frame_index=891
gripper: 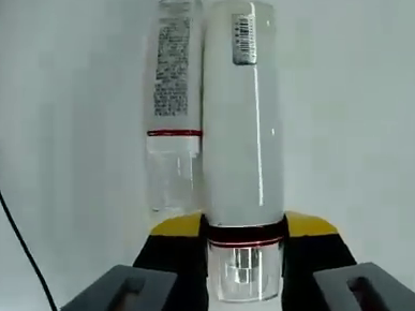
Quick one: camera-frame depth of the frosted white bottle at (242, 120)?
about 4.0in
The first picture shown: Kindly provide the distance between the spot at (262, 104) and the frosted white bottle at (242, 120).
about 0.5in
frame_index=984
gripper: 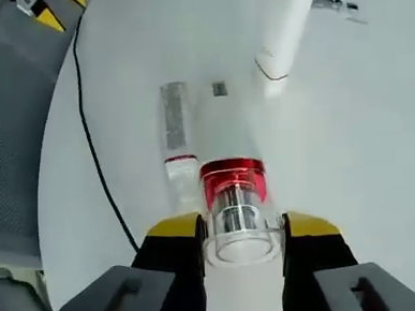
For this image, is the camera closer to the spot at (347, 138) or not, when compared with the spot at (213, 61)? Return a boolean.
true
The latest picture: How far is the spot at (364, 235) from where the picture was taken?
about 7.1in
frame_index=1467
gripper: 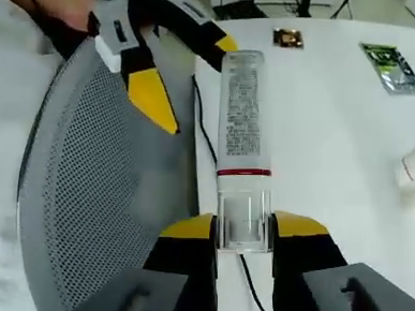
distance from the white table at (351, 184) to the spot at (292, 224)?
about 9.2in
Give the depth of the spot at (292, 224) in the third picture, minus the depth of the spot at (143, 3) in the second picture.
-8.8in
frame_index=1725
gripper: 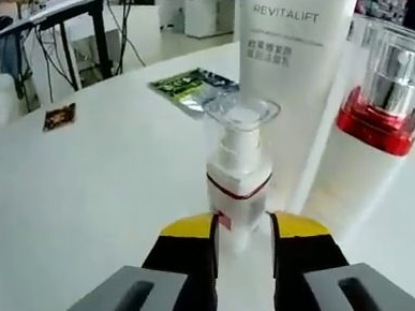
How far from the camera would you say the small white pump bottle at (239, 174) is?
about 4.1in
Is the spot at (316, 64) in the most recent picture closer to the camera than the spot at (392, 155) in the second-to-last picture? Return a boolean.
true
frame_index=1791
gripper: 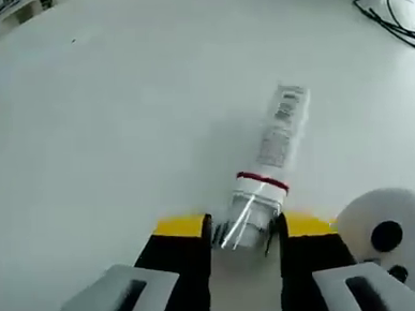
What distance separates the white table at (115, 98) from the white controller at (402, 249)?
about 10.5in
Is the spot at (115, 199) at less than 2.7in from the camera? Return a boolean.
false
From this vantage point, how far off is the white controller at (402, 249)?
about 2.8in
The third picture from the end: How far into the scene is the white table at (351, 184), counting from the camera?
about 10.5in
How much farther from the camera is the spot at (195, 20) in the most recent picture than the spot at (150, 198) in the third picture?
1.9in
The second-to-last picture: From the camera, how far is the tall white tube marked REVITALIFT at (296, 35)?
about 3.2in
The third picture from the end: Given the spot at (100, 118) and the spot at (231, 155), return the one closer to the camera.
the spot at (231, 155)
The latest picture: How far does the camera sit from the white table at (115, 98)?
about 8.9in
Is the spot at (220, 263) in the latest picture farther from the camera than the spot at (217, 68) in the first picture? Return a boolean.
true
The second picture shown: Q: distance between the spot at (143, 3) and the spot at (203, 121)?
about 10.2in
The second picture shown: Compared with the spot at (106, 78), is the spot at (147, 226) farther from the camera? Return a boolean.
false
